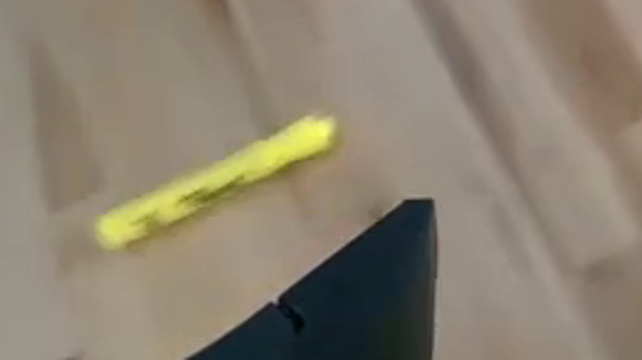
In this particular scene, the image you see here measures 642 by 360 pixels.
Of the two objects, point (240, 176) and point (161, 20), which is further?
point (161, 20)

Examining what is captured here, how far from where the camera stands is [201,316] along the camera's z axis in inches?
16.20

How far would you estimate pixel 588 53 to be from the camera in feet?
1.244

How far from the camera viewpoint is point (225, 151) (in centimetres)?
42.7

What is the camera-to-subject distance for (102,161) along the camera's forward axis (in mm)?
447

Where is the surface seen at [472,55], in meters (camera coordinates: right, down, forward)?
(0.077, -0.063, 0.398)

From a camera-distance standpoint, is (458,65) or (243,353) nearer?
(243,353)

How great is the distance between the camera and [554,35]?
387 mm

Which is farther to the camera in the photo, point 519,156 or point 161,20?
point 161,20

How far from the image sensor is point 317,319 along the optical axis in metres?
0.073

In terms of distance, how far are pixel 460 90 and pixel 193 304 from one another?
166mm

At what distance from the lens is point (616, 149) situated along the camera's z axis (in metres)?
0.366

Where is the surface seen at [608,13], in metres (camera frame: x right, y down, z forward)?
(0.145, -0.084, 0.380)

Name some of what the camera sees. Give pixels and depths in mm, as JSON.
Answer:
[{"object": "yellow marker", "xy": [213, 183], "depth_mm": 407}]

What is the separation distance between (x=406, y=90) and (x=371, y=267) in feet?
1.076

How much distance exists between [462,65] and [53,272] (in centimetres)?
22.9

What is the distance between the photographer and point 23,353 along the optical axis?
1.427 feet

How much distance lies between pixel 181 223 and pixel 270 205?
46mm
